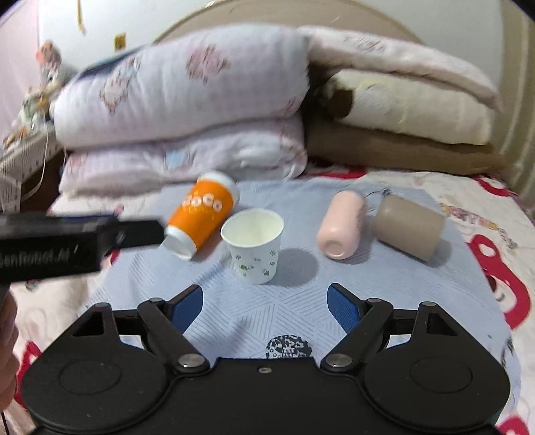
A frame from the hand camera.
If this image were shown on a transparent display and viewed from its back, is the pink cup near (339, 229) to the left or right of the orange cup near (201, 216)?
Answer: Left
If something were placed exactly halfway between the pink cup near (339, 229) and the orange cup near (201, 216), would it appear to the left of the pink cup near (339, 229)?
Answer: Yes
